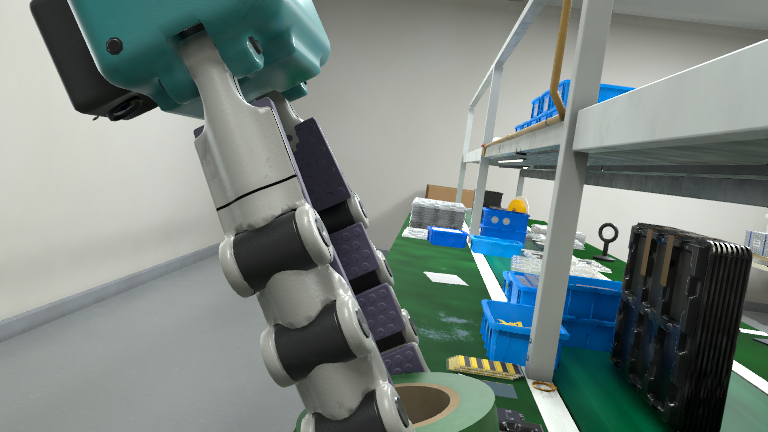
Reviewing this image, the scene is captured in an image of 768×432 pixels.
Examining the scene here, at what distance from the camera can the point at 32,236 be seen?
3.095 m

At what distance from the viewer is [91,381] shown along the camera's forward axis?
8.682ft

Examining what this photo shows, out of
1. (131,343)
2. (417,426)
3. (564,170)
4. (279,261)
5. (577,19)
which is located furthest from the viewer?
(577,19)

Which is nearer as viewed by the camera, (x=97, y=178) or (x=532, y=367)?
(x=532, y=367)

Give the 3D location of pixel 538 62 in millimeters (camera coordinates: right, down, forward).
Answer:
(1635, -1624, 6733)

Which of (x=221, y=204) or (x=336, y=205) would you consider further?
(x=336, y=205)

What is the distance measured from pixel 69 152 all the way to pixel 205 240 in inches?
91.05

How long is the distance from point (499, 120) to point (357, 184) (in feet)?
5.511

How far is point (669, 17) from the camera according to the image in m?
6.535

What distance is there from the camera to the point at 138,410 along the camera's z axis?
2436 millimetres

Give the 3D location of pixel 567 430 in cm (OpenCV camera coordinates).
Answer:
(24.5, 28.7, 85.0)

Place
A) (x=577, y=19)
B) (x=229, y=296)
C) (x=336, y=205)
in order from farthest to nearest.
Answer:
(x=577, y=19) → (x=229, y=296) → (x=336, y=205)

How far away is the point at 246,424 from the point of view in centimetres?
244.1

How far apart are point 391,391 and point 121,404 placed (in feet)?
8.596

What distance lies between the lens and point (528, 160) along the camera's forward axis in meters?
2.169

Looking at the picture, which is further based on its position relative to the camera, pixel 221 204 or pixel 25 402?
pixel 25 402

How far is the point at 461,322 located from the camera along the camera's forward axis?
137.1 cm

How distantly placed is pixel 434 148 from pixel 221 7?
6.798 metres

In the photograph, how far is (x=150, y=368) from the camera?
2876mm

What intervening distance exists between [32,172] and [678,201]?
6.054 meters

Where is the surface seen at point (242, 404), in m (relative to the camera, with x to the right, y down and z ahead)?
(-0.583, 0.776, 2.620)

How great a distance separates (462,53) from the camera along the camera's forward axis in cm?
678.8

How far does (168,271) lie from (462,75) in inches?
146.25
